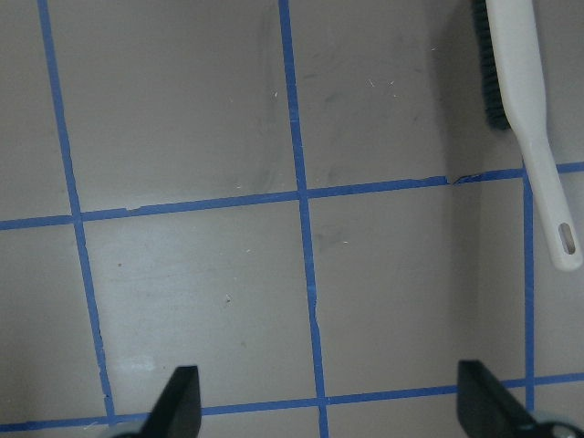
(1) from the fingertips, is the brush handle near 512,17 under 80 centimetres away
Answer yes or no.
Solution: yes
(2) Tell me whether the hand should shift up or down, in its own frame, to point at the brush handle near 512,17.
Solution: up
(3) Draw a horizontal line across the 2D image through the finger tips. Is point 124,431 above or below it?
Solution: below
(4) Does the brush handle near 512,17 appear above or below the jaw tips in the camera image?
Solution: above
